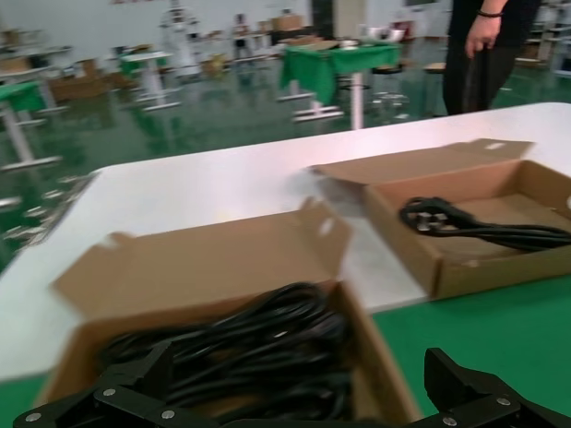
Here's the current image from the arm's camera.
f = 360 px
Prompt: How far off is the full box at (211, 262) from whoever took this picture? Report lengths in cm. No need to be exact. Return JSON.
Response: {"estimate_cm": 40}

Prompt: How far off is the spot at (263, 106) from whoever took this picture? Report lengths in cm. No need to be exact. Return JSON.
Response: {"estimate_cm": 426}

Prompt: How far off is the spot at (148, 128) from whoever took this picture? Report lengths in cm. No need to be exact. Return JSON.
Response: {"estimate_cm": 393}

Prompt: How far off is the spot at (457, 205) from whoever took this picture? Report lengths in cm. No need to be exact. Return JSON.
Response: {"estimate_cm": 48}

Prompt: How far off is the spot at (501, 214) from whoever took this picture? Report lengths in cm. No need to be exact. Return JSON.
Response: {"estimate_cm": 46}

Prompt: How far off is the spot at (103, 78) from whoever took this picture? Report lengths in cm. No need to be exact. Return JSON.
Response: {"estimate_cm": 551}

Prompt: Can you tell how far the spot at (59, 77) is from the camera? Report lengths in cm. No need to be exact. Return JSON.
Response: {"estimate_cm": 539}

